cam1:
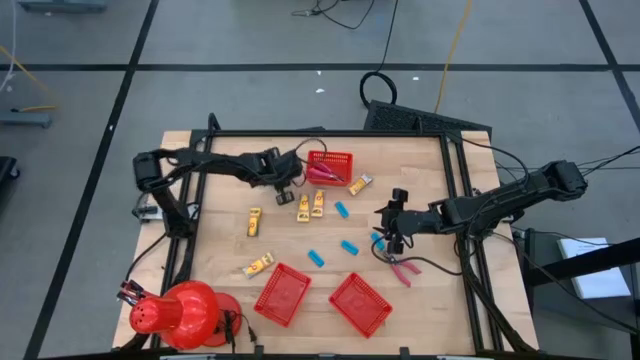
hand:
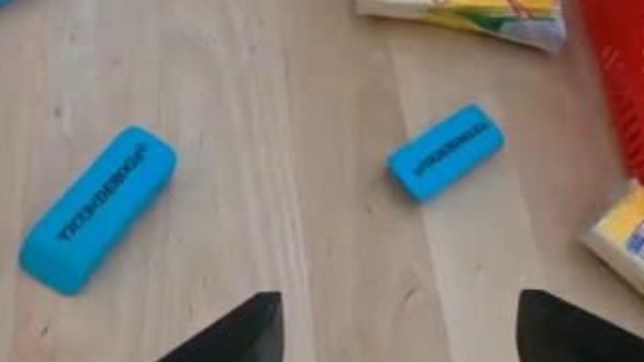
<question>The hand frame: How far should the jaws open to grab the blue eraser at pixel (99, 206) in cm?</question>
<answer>Approximately 2.4 centimeters.</answer>
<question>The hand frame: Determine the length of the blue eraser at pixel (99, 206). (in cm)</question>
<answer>Approximately 6.0 centimeters.</answer>
